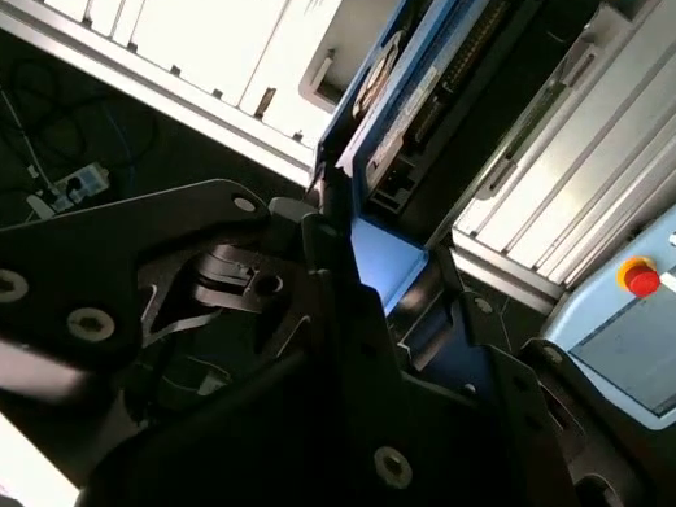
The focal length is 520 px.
The real-world distance between the spot at 562,243 and the spot at 210,425 is approximately 513 mm.
With the spot at 210,425 set to zero depth, the spot at 562,243 sits at 450 mm.
Looking through the camera, the spot at 53,96 is about 1253 mm away.
Comparing how far the spot at 149,384 and the spot at 363,424 are from the camera, the nearer is the spot at 363,424.
